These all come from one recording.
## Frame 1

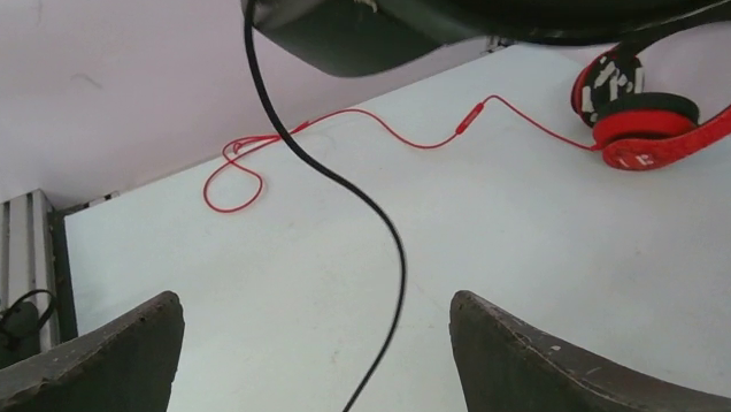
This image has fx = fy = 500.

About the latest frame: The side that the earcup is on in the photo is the right.
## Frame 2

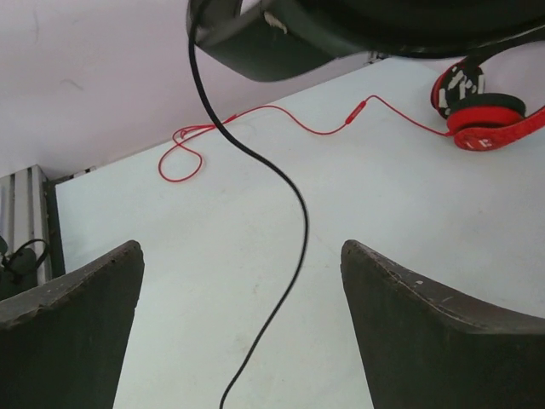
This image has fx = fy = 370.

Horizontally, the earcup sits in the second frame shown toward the right.
